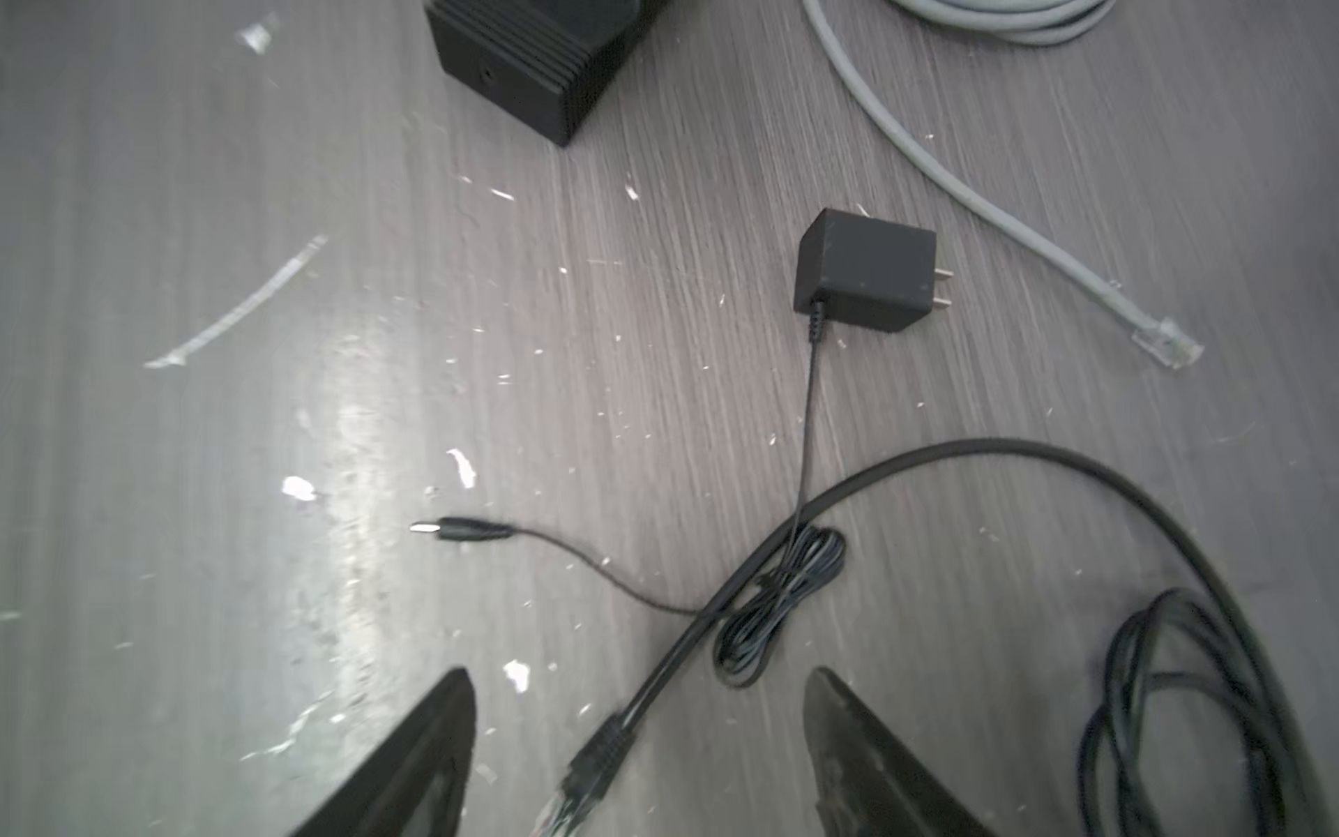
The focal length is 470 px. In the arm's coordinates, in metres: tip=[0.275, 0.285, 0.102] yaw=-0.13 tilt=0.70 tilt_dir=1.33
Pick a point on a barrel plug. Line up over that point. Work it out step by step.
Barrel plug: at (465, 531)
Where the gripper would land: (614, 619)
Gap right in the picture ≈ -0.056 m
Gap up in the picture ≈ 0.031 m
Picture right, in the arm's axes = (cos(yaw), sin(yaw)) = (cos(-0.13), sin(-0.13)) = (0.992, -0.130)
Picture up, in the arm's axes = (-sin(yaw), cos(yaw)) = (0.130, 0.992)
Move = gap right × picture right + gap up × picture up = -0.056 × (0.992, -0.130) + 0.031 × (0.130, 0.992) = (-0.052, 0.038) m
New position = tip + move = (0.275, 0.285) + (-0.052, 0.038) = (0.223, 0.323) m
Length of the move = √((-0.052)² + 0.038²) = 0.064 m
Lined up before the move (within 0.02 m)? 0.064 ≥ 0.02, so no
